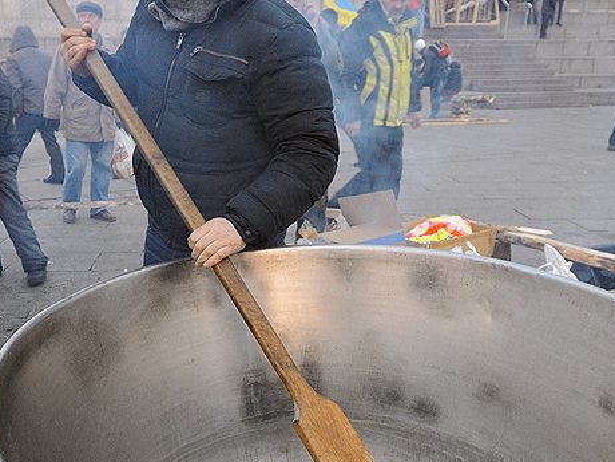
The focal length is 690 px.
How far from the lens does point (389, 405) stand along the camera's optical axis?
83.0 inches

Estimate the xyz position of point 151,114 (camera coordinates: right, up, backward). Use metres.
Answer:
(-0.57, 0.42, -2.47)

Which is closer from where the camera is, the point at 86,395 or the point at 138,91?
the point at 86,395

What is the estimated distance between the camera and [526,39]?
2130 cm

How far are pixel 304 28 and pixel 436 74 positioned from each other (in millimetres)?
12907

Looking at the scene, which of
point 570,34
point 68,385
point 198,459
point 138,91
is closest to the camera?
point 68,385

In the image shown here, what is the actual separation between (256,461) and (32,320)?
911mm

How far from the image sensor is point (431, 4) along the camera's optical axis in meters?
20.7

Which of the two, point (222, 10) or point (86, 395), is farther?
point (222, 10)

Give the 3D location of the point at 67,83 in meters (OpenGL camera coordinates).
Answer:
(-2.37, 1.45, -6.60)

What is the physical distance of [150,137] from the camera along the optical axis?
2097 millimetres

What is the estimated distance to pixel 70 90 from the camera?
21.8 feet

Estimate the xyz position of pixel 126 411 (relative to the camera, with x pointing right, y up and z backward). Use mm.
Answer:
(-497, -494, -1803)

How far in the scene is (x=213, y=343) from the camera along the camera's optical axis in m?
2.04

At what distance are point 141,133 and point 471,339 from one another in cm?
115

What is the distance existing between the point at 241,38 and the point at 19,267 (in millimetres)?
3814

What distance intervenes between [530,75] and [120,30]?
10558 millimetres

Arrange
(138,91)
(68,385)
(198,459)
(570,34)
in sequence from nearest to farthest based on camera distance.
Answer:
(68,385) < (198,459) < (138,91) < (570,34)

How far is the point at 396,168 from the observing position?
20.2 ft

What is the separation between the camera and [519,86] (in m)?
18.5

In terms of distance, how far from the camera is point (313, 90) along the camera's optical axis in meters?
2.17

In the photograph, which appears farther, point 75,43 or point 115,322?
point 75,43

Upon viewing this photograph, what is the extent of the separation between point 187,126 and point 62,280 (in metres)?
3.03
